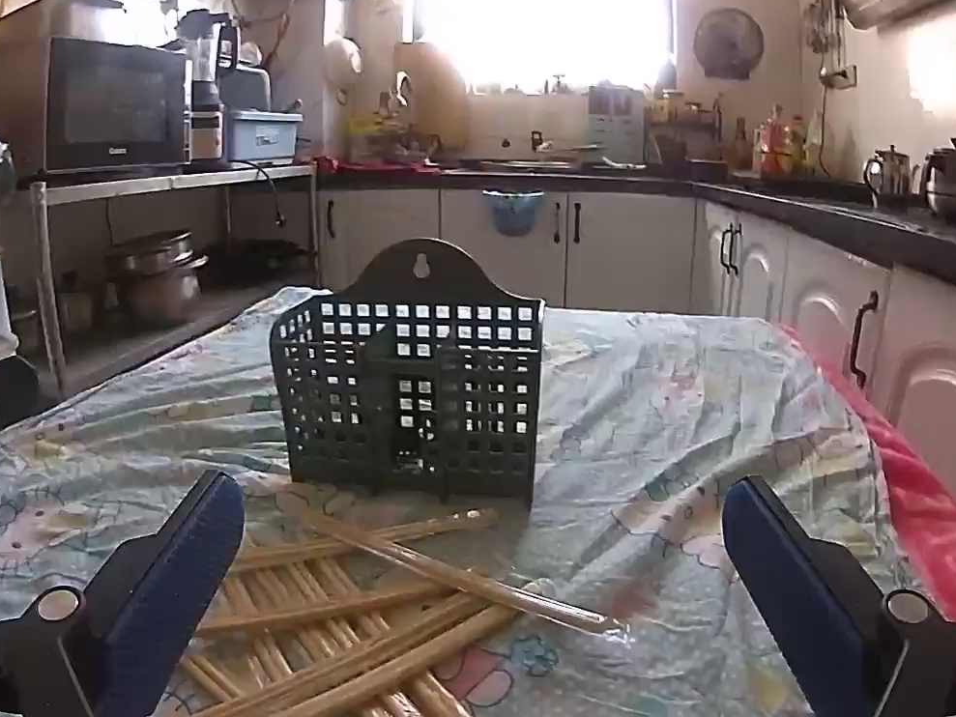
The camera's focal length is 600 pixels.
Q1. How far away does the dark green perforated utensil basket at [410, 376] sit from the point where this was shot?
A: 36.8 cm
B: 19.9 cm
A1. A

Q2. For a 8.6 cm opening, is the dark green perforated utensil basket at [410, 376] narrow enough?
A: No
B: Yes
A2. A

